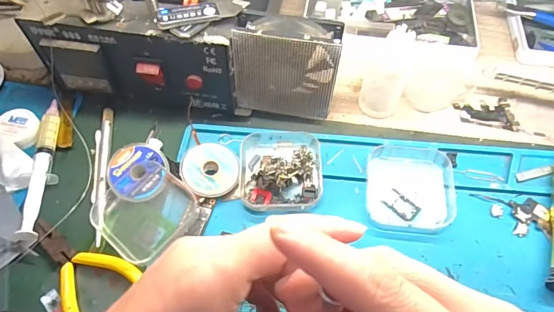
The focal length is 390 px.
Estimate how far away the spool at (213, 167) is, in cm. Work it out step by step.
Edges: (179, 169), (239, 169)
Real size ≈ 4.6 cm
Apparent size = 239 − 179 = 60 px
Depth = focal length × real size ÷ apparent size = 390 × 4.6 ÷ 60 = 29.9 cm
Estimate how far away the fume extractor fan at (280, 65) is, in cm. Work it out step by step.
Edges: (230, 53), (341, 53)
Real size ≈ 9.0 cm
Apparent size = 341 − 230 = 111 px
Depth = focal length × real size ÷ apparent size = 390 × 9.0 ÷ 111 = 31.6 cm
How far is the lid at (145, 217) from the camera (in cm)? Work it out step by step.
Edges: (109, 243), (180, 180)
Real size ≈ 7.0 cm
Apparent size = √((180 − 109)² + (243 − 180)²) = 95 px
Depth = focal length × real size ÷ apparent size = 390 × 7.0 ÷ 95 = 28.7 cm
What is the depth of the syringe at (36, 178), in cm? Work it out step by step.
Edges: (56, 100), (25, 240)
Real size ≈ 11.3 cm
Apparent size = √((56 − 25)² + (240 − 100)²) = 143 px
Depth = focal length × real size ÷ apparent size = 390 × 11.3 ÷ 143 = 30.8 cm
